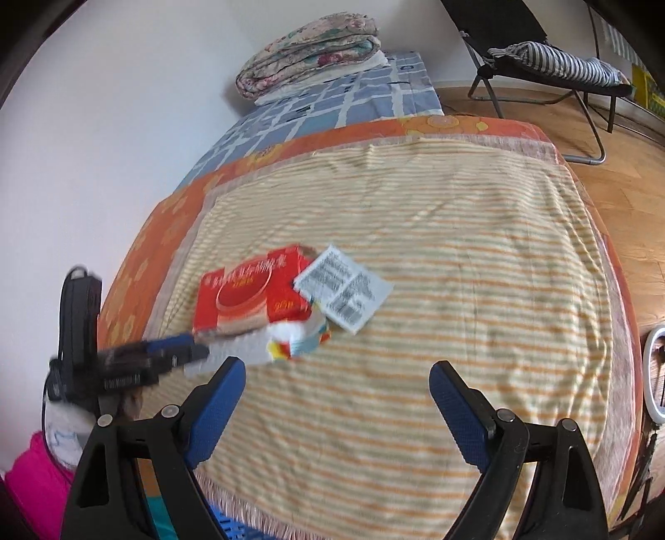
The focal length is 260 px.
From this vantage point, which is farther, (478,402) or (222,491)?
(222,491)

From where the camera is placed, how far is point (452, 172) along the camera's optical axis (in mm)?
271

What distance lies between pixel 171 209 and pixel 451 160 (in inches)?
29.59

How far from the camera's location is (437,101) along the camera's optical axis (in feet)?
1.471

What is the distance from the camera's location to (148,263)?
51.8 cm

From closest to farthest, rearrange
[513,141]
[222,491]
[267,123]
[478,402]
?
1. [478,402]
2. [222,491]
3. [513,141]
4. [267,123]

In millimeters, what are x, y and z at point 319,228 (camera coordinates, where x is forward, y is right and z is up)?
(298, -18, 72)

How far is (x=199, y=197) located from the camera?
1.828ft

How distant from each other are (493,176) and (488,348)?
213mm

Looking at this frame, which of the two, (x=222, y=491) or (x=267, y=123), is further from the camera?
(x=267, y=123)

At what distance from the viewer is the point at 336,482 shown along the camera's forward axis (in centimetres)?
16.0

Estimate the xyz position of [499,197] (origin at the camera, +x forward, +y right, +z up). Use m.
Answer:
(0.230, 0.185, 0.103)

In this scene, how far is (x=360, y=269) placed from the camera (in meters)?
0.246

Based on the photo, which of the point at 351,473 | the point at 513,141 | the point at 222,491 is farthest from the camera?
the point at 513,141

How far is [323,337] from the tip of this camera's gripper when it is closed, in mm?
75

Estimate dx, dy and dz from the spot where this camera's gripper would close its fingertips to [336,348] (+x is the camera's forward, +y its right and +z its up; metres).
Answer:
(0.089, 0.000, -0.015)

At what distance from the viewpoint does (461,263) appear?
21.5 centimetres

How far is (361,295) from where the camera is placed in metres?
0.232

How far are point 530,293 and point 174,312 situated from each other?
439mm

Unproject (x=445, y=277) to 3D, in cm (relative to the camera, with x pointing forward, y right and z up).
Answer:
(21.4, 9.9, 1.1)

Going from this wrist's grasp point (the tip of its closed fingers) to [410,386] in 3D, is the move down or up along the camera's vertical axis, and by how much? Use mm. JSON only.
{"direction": "down", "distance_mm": 38}

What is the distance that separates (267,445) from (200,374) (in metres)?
0.121

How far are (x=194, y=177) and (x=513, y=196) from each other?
3.140ft

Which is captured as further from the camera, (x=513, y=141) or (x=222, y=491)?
(x=513, y=141)

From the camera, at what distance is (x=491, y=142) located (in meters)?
0.277

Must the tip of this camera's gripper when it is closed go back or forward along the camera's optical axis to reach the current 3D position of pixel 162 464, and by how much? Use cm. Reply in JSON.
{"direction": "back", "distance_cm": 8.4}

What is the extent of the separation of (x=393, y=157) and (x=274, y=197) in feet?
0.614
